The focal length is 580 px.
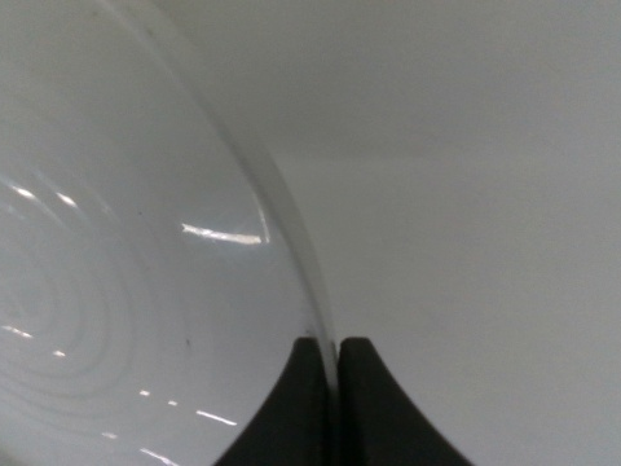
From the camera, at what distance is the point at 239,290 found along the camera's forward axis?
0.151m

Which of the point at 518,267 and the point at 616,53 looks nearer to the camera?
the point at 616,53

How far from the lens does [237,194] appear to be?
146 millimetres

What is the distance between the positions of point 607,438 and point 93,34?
257 millimetres

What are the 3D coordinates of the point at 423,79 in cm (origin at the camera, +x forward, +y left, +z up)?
(24.1, -4.6, 6.3)

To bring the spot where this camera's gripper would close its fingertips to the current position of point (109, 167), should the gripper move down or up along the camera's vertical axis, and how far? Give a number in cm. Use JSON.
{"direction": "up", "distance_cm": 4.7}

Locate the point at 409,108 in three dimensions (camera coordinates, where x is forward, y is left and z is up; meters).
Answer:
(0.245, -0.041, 0.052)

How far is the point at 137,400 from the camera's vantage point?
0.571 ft

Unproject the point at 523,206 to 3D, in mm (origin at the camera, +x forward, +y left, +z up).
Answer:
(241, -87, 11)

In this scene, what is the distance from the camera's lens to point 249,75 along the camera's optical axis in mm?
257

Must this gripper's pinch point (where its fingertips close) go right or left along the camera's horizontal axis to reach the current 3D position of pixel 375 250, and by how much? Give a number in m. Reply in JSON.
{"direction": "right", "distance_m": 0.025}

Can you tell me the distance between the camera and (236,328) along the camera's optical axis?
0.509 feet

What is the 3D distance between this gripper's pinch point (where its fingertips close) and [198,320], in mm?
52

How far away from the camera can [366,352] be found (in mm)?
111

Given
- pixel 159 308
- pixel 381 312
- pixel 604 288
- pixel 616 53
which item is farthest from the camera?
pixel 381 312

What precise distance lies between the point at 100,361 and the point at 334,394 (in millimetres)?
93

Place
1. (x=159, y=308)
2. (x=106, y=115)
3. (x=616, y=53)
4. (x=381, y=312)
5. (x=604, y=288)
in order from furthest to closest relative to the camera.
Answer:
(x=381, y=312), (x=604, y=288), (x=616, y=53), (x=159, y=308), (x=106, y=115)

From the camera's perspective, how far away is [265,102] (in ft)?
0.848

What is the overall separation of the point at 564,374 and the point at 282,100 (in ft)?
0.560

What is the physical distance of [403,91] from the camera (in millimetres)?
244

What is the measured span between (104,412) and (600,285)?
7.71 inches

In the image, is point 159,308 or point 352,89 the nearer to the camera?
point 159,308

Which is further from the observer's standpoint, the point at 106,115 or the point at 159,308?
the point at 159,308

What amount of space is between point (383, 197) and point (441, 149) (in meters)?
0.032

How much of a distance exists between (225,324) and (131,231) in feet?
0.113

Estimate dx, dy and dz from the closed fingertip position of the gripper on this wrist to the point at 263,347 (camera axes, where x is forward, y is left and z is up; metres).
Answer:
(0.037, 0.017, 0.001)

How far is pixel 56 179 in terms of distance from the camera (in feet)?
0.476
